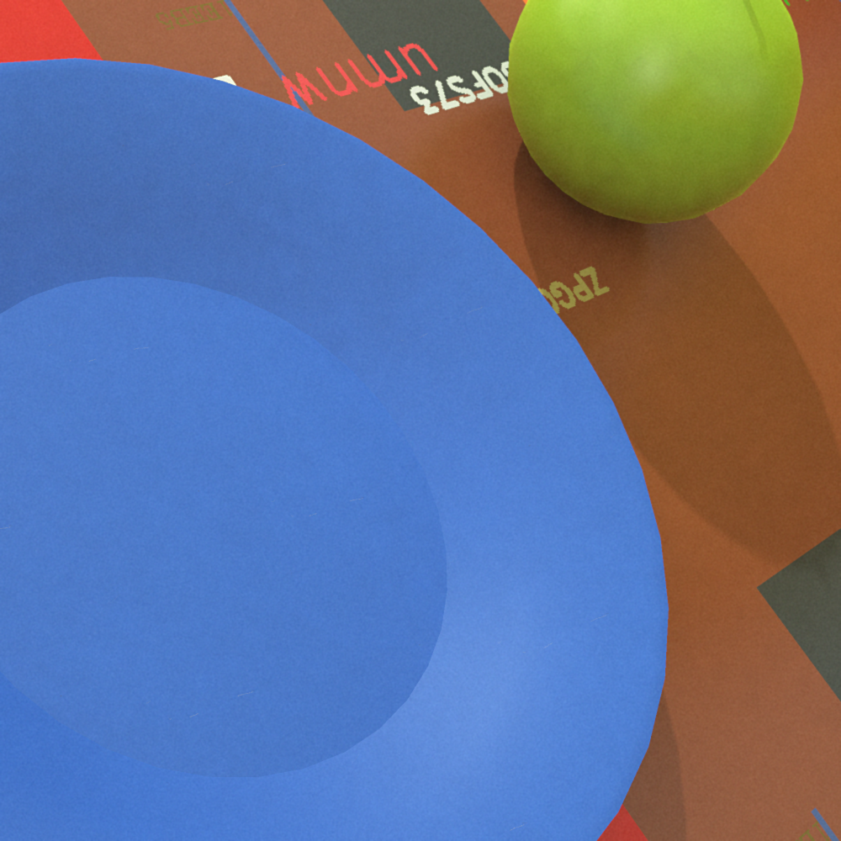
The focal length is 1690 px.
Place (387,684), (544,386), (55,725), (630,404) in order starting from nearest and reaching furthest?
(55,725)
(387,684)
(544,386)
(630,404)

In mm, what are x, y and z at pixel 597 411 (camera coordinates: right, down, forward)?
(39, -2, 367)

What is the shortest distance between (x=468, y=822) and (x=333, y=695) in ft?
0.12

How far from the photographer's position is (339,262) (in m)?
0.37

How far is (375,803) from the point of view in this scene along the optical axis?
305mm

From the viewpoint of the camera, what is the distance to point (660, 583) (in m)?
0.35

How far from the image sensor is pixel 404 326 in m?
0.37

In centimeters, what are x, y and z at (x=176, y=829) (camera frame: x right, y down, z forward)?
(-4.1, 6.9, 28.3)

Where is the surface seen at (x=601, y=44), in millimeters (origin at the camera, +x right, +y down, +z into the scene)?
(42, -87, 390)

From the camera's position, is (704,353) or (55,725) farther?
(704,353)

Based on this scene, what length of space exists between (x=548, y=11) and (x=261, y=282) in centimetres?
10.2

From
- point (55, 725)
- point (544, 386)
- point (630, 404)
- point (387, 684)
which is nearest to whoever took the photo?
point (55, 725)

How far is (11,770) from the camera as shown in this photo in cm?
27.3

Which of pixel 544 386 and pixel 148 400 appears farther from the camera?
pixel 544 386

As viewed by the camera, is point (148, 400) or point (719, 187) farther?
point (719, 187)

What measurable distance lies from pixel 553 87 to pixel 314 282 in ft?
0.27

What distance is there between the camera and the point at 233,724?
0.30m

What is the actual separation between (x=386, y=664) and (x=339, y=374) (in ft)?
0.22

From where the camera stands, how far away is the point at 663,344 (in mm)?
425

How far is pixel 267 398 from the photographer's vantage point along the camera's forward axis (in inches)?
13.70

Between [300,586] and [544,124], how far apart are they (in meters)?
0.14

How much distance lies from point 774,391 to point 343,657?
16.3 cm

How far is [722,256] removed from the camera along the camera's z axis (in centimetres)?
45.6
